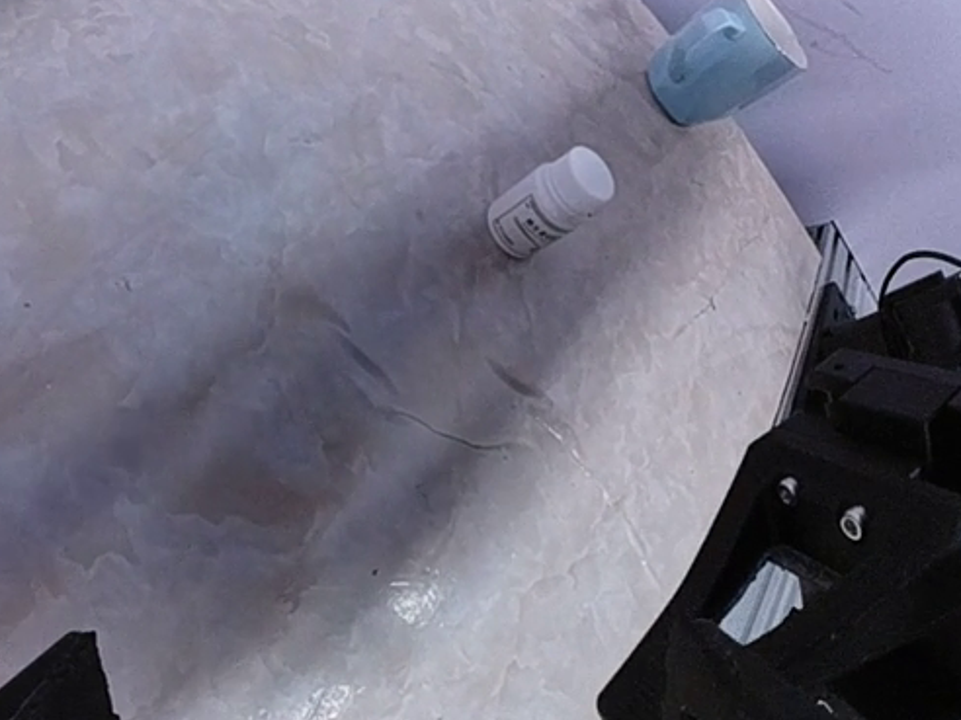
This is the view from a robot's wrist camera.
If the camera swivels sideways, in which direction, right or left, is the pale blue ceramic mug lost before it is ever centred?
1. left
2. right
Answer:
1.
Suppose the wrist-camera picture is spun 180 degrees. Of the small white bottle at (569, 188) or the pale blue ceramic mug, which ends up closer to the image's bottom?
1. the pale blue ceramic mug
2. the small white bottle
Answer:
1.
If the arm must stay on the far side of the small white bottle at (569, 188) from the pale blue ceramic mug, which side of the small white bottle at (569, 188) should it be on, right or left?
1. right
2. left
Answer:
2.
